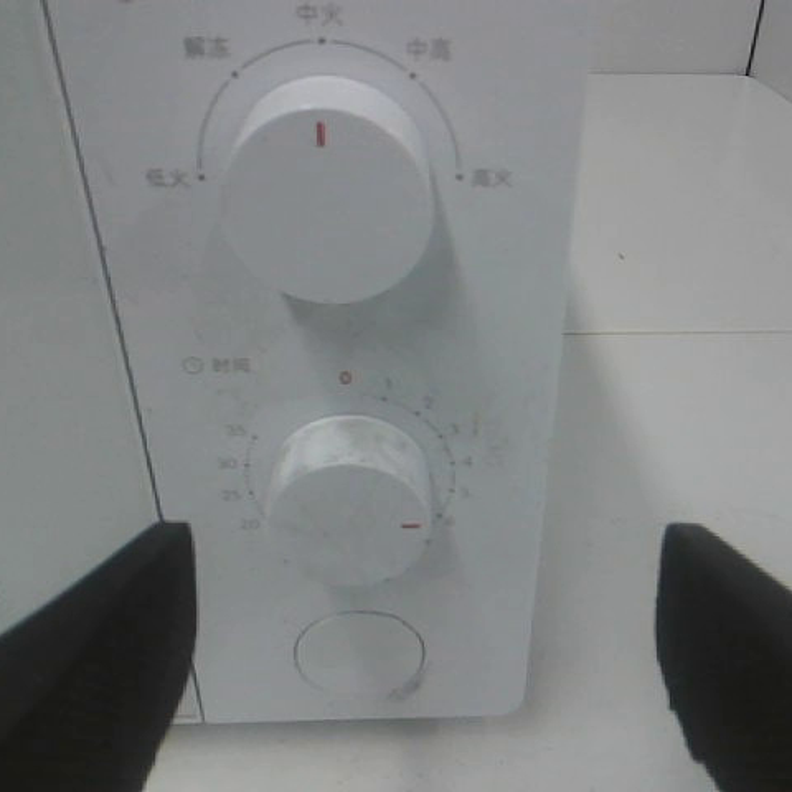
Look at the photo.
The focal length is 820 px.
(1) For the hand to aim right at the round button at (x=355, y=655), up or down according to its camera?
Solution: down
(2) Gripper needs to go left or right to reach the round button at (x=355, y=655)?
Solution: left
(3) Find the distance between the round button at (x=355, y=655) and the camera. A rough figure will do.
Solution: 23 cm
